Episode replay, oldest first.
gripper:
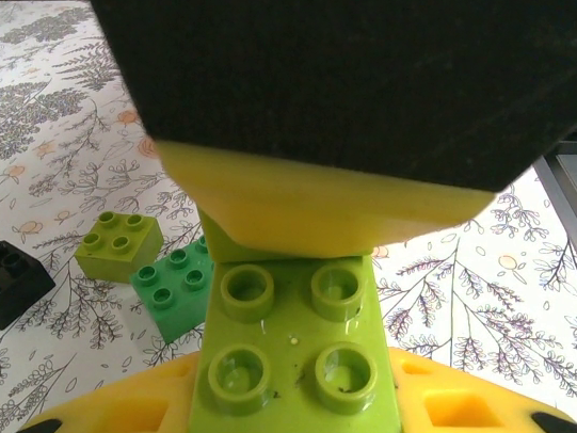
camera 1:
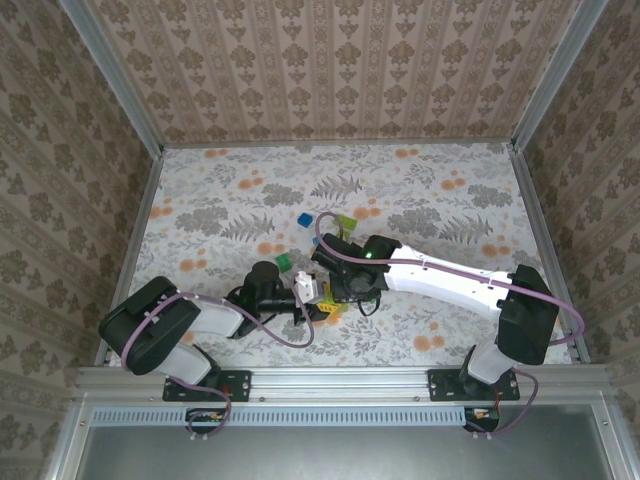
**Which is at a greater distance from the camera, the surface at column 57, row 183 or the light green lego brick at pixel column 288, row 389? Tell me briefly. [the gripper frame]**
The surface at column 57, row 183, it's more distant.

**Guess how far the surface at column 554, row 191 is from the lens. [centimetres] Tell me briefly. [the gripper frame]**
25.2 centimeters.

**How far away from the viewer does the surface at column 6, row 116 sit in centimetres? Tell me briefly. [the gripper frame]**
Close to 34.7 centimeters.

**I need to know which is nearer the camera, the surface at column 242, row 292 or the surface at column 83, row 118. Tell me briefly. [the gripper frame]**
The surface at column 242, row 292, I think.

